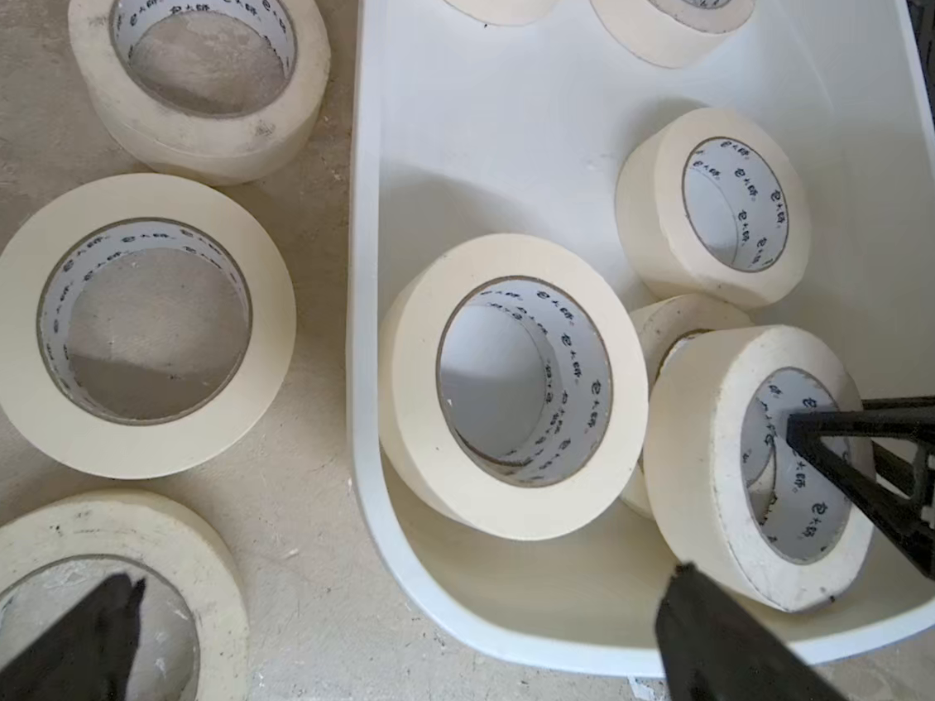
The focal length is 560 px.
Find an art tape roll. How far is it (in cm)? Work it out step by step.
Position in the image: (128, 213)
Endpoints: (102, 179), (175, 471)
Size in pixels = sqrt((175 - 102)^2 + (471 - 179)^2) = 301 px
Physical size ≈ 11.5 cm
Depth = focal length * physical size / size in pixels = 560 * 11.5 / 301 = 21.4 cm
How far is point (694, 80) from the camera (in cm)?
39.5
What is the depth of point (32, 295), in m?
0.214
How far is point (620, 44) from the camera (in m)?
0.380
